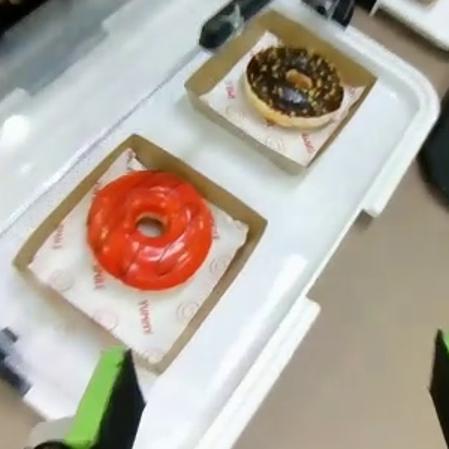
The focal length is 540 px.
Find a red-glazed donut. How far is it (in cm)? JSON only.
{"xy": [142, 261], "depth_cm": 37.3}
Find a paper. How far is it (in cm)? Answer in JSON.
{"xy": [148, 321], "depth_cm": 38.4}
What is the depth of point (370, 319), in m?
0.43
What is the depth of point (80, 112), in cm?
45.5
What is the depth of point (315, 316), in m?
0.40
